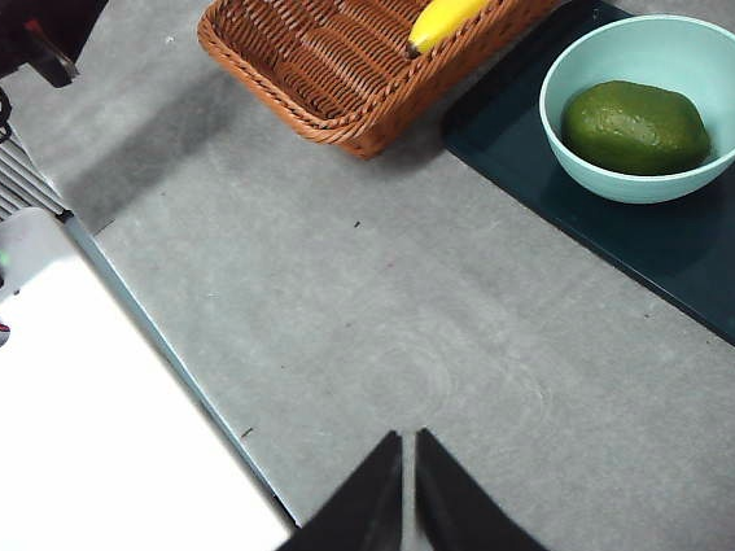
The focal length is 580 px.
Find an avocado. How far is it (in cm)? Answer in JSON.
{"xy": [630, 128], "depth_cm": 33.1}
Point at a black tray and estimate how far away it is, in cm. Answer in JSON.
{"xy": [722, 252], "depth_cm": 33.9}
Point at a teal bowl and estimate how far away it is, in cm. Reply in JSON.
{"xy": [690, 57], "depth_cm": 35.5}
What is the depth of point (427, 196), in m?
0.408
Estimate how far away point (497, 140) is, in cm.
41.0
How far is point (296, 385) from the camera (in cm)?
37.1
